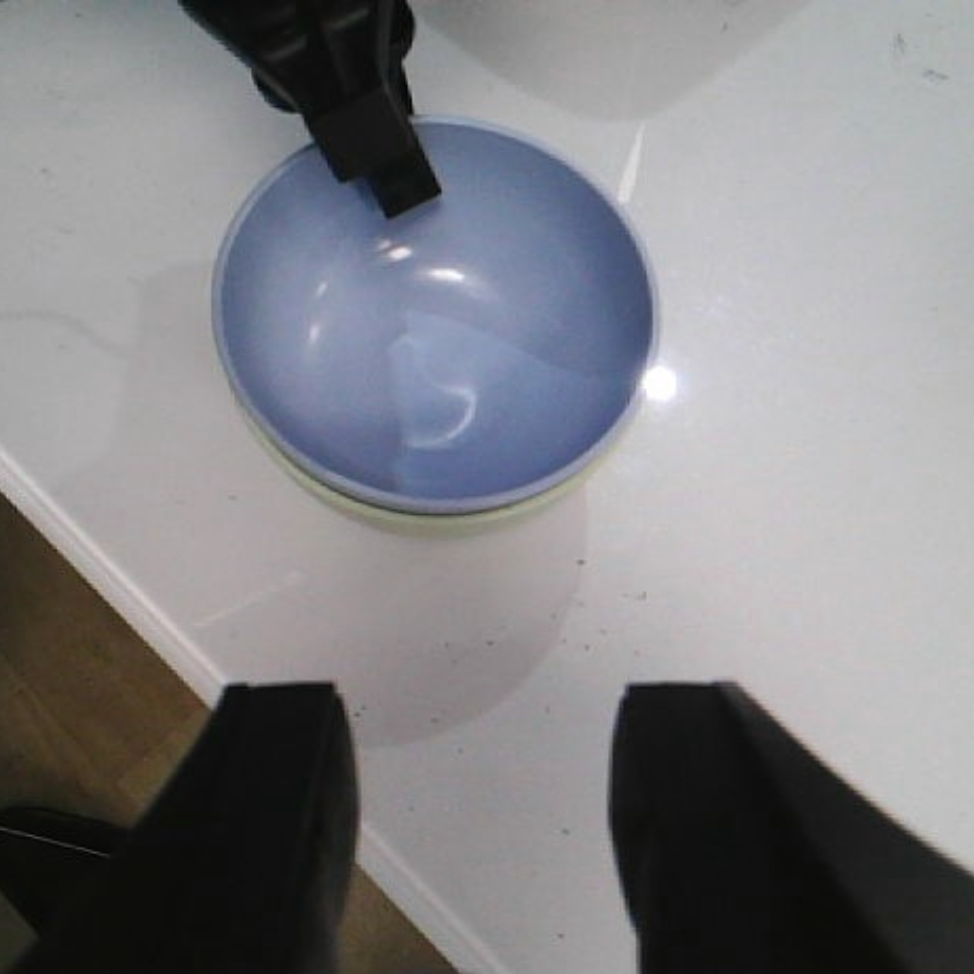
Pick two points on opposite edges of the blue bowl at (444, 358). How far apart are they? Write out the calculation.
True size ≈ 13.3 cm
Opposite edges: (227, 371), (645, 268)
Size in pixels = √((645 − 227)² + (371 − 268)²) = 431 px
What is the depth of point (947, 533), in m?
0.365
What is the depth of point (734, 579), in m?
0.355
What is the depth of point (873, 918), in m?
0.072
